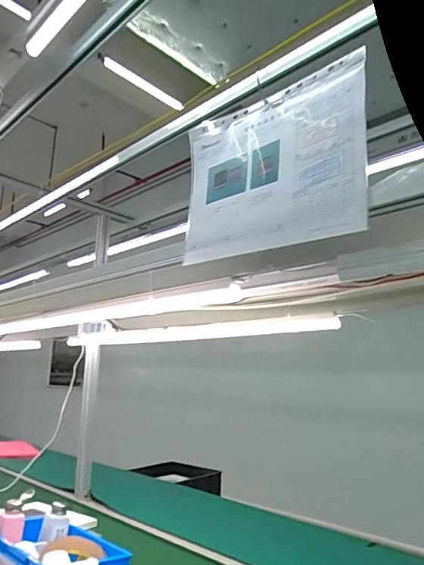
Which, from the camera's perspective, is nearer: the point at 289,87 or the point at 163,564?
the point at 289,87

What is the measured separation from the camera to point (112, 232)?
2.07 m

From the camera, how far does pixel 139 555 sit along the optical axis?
1105 mm

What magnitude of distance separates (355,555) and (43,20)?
1424mm

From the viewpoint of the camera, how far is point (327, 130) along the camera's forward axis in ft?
1.75

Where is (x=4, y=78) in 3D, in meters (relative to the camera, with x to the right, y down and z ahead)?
(-0.458, -0.452, 0.973)

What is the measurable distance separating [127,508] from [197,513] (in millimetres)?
275

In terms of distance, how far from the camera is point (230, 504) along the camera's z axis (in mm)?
1673

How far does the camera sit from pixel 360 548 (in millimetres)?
1226

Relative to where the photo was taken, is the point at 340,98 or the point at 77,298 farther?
the point at 77,298

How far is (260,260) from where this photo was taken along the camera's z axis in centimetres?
62.0

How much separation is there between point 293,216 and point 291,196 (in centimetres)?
2.8

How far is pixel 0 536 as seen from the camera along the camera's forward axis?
0.97 meters

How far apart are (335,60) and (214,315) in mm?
752

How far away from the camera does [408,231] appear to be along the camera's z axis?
51.1cm

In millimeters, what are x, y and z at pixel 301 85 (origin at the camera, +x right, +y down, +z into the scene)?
(119, -261, 582)

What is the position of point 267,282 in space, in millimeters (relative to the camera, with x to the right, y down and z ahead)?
(115, 1, 909)

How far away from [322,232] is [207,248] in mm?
195

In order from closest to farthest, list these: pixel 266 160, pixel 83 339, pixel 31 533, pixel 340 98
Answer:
pixel 340 98
pixel 266 160
pixel 31 533
pixel 83 339

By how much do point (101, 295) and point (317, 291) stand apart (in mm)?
482

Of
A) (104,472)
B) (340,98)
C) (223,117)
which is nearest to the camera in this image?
(340,98)

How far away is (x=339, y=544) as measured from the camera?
4.174 ft

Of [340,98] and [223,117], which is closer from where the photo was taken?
[340,98]
